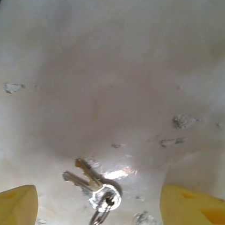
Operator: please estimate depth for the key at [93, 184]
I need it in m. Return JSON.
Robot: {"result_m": 0.107}
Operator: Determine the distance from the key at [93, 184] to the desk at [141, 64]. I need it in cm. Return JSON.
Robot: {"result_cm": 6.3}
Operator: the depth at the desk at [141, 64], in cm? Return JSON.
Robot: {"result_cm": 8.6}
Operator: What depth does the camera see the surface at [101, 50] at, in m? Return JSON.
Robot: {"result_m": 0.088}
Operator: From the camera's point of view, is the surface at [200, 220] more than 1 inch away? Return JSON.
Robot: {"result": true}
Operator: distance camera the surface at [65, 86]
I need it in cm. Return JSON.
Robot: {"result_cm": 9.6}
